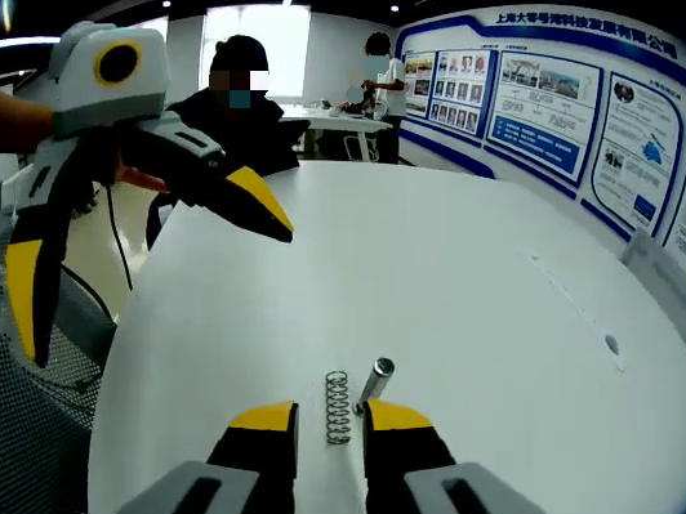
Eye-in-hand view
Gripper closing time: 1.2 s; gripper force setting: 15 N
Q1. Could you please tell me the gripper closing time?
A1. It is 1.2 s.

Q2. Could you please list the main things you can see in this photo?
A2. I can see white tables, a coiled metal piece, a small metal cylinder, black and yellow gripper fingers, people and wall display panels.

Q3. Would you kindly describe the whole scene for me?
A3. A bright indoor room is seen from just above a white work surface, with gripper fingers reaching in from the bottom edge and another gripper at the left. Small metal parts lie in front of the nearer fingers. People are in the background, and blue and white information panels cover the wall on the right.

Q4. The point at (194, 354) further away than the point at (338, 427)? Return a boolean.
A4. true

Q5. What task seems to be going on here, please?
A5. Someone appears to be using a gripper to handle small metal parts on a table.

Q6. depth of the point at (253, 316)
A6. 9.0 inches

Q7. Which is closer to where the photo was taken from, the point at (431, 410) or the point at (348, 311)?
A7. the point at (431, 410)

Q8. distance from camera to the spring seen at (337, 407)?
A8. 6.4 inches

